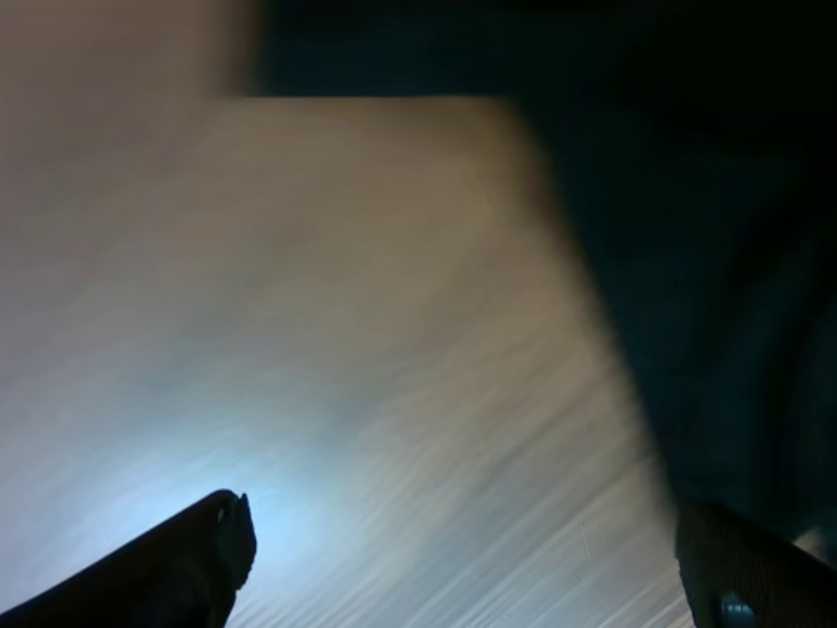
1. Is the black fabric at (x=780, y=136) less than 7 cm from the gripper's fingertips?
no
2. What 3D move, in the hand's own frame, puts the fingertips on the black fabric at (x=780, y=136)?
right by 8.9 cm, up by 5.0 cm, forward by 9.5 cm
